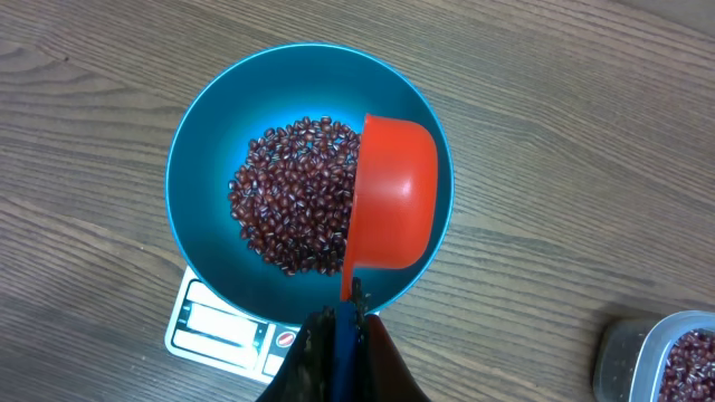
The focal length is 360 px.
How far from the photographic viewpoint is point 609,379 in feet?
0.933

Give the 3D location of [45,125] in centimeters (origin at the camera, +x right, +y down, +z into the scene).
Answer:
(-26.2, -6.3, 30.4)

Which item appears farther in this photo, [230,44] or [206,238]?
[230,44]

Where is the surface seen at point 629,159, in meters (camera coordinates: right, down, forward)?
(0.258, -0.038, 0.336)

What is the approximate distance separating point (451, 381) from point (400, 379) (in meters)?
0.283

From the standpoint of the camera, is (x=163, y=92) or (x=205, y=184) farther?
(x=163, y=92)

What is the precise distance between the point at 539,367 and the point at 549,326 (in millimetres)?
36

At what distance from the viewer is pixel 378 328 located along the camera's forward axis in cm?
8.3

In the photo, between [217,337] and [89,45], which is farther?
[89,45]

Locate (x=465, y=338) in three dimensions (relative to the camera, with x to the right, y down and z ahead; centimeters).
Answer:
(9.5, 11.9, 30.9)

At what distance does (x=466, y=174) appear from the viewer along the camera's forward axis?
324 millimetres

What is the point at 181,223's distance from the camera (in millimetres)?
210

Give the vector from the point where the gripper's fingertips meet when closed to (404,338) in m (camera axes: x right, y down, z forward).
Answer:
(0.043, 0.083, 0.211)

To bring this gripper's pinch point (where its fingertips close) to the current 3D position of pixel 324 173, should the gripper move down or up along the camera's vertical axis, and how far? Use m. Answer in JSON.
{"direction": "up", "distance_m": 0.054}

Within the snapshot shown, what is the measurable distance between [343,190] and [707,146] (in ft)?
1.169

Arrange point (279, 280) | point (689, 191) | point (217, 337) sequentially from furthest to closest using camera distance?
point (689, 191), point (217, 337), point (279, 280)

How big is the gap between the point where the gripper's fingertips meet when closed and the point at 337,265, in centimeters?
16.9

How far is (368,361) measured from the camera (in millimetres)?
68

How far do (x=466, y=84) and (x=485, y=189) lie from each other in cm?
9.9

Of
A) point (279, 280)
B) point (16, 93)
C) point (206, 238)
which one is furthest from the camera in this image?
point (16, 93)

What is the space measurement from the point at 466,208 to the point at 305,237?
148 mm

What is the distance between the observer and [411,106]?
0.745 ft

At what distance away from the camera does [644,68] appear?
34.8 centimetres

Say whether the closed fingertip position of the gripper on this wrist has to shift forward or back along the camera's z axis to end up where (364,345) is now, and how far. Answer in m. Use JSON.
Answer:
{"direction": "back", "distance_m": 0.020}

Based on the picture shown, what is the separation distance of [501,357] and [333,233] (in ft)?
0.610

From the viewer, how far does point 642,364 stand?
0.250 metres

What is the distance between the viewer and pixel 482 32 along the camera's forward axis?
0.340 metres
